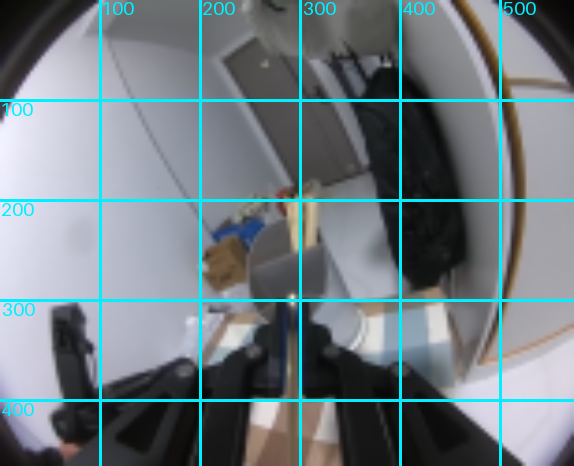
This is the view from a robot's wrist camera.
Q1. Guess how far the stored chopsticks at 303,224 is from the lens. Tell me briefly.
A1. Maybe 26 cm.

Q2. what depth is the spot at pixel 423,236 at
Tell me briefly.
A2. Maybe 35 cm.

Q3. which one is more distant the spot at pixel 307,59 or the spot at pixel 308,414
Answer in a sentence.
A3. The spot at pixel 307,59, it's more distant.

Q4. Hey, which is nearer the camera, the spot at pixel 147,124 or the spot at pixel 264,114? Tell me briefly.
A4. The spot at pixel 147,124, it seems.

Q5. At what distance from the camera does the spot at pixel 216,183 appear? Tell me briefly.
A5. 158 cm from the camera.

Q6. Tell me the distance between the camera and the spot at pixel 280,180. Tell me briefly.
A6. Looks like 249 cm.

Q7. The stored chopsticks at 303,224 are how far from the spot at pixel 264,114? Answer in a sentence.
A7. My estimate is 244 cm.

